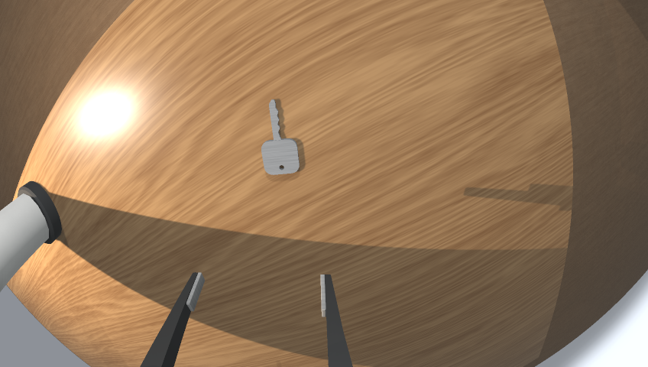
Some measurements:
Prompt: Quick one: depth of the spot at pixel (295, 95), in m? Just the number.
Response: 0.19

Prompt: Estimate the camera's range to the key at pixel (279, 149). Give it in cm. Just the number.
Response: 20

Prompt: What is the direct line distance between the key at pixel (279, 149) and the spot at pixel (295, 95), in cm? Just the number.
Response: 4

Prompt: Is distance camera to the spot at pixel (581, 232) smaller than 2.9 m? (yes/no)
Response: Yes.

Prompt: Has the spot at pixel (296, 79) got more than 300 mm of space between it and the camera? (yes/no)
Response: No.

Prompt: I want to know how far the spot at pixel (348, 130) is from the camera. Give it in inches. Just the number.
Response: 8

